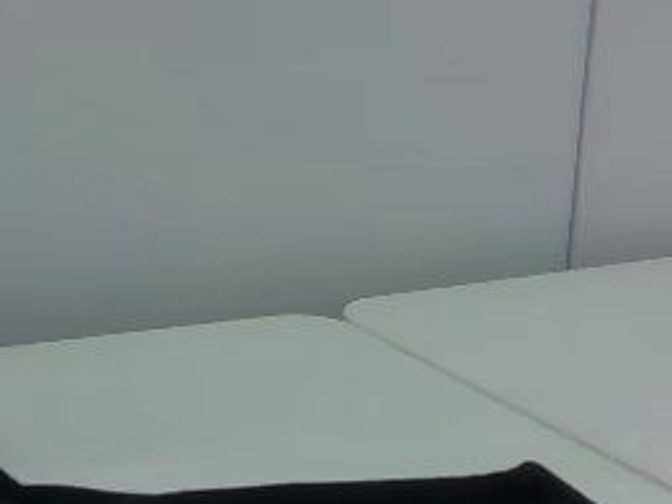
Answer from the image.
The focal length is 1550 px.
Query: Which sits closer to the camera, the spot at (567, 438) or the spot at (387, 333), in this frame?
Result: The spot at (567, 438)
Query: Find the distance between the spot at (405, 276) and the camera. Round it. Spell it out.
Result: Ninety-one centimetres
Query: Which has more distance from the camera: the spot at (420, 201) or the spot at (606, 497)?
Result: The spot at (420, 201)
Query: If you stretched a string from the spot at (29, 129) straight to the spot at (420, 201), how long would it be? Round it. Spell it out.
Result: Twenty-three centimetres
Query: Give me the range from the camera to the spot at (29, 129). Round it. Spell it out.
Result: Seventy-nine centimetres
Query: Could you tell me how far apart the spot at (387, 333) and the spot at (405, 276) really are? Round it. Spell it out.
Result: Thirteen centimetres
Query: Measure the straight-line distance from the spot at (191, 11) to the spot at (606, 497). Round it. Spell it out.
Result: Thirty-six centimetres
